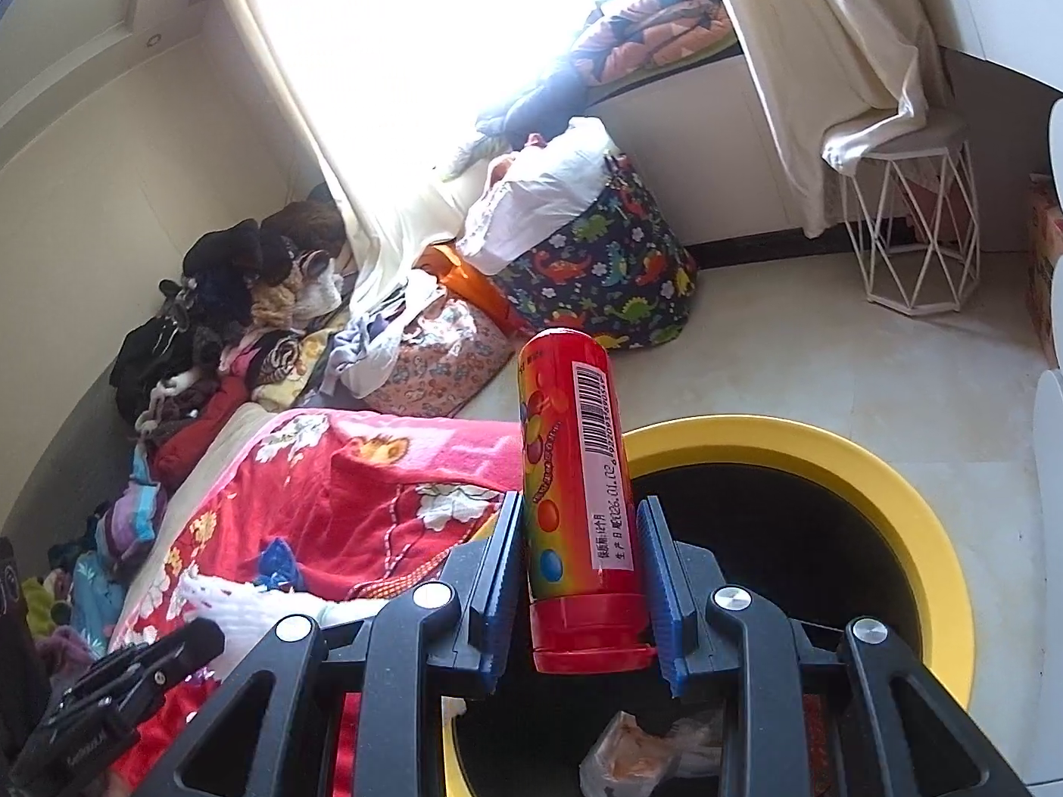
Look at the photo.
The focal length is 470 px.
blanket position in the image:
<344, 488>
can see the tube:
yes
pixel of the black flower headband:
not in the image
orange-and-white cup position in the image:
not in the image
